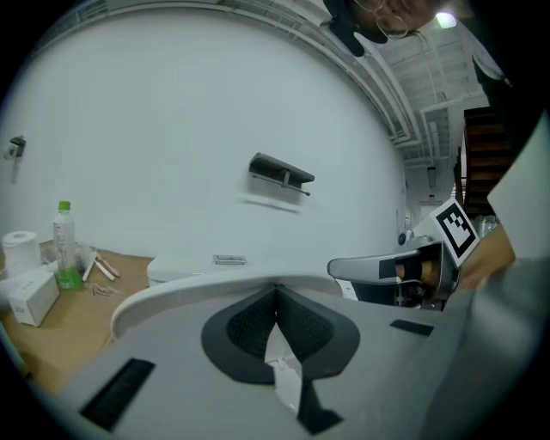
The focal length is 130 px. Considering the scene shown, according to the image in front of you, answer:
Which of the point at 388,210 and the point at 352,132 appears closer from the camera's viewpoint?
the point at 352,132

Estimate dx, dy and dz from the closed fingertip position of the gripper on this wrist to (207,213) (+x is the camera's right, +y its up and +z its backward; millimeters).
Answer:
(-253, 81, -343)

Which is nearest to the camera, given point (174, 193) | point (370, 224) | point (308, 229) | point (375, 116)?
point (174, 193)

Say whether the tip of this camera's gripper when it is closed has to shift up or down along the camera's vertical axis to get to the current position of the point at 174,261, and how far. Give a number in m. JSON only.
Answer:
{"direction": "down", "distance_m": 0.040}

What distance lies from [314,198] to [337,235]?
0.318m

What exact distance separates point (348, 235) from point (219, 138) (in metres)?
0.970

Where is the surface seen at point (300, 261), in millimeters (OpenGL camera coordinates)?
(144, -217, -665)

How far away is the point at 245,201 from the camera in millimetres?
518

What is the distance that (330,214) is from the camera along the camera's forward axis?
2.481 feet

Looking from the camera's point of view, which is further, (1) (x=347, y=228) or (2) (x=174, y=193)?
(1) (x=347, y=228)

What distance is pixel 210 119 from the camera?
1.392 feet

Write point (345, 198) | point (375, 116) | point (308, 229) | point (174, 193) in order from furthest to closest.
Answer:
1. point (375, 116)
2. point (345, 198)
3. point (308, 229)
4. point (174, 193)

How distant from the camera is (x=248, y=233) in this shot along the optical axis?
532 mm

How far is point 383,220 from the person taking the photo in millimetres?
1218

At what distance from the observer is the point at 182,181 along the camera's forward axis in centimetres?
40.4

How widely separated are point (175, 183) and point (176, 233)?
0.180 m

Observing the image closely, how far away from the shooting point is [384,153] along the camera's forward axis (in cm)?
125.6

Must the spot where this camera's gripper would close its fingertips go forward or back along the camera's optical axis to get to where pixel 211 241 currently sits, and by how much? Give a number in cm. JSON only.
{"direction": "forward", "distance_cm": 35.4}

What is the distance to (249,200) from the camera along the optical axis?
0.526 meters

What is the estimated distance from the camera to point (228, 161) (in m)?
0.476

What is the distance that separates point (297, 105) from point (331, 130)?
29.6cm

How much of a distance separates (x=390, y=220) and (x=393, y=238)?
1.153ft

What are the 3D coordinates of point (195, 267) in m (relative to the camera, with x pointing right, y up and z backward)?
(-0.170, -0.103, -0.251)

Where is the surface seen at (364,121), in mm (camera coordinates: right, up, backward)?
(985, 1072, -1020)

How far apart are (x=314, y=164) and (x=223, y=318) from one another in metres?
0.770

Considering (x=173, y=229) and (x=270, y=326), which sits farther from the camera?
(x=173, y=229)

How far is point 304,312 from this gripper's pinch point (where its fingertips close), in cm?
4.5
